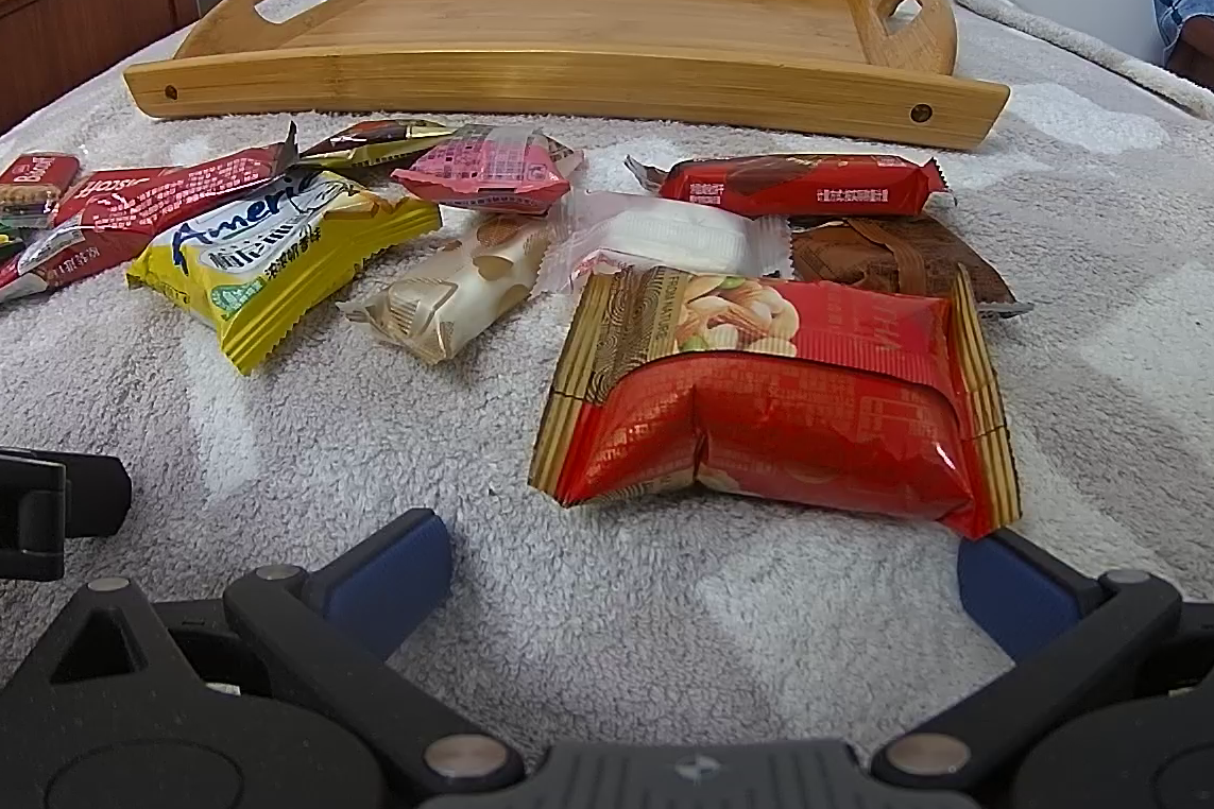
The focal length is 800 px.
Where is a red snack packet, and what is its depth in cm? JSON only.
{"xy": [836, 396], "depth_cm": 13.8}
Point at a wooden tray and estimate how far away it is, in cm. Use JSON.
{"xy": [623, 3], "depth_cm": 40.6}
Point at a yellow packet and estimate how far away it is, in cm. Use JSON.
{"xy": [263, 257], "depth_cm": 18.2}
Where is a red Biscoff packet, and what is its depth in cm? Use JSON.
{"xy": [116, 209], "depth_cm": 20.4}
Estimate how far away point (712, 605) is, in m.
0.14
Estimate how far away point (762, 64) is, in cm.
26.5
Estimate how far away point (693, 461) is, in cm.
14.3
